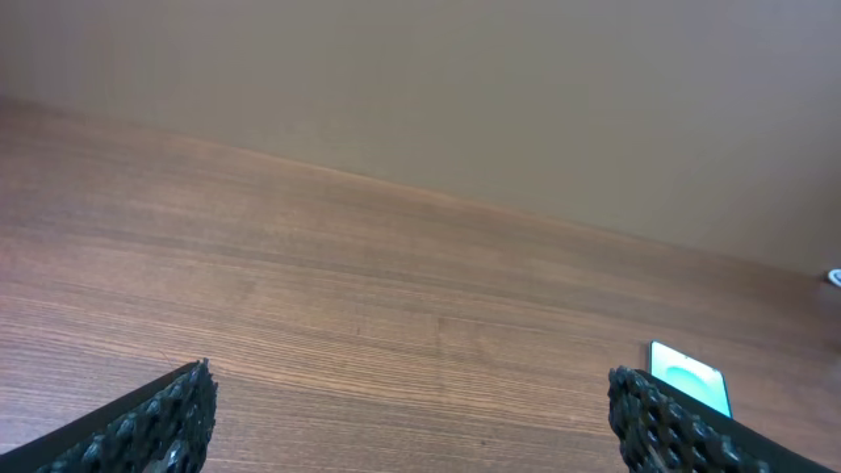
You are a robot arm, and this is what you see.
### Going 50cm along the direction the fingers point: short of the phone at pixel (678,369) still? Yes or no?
no

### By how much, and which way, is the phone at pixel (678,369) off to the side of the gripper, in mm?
Probably 244mm right.

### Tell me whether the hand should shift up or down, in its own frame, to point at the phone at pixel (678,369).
Move down.

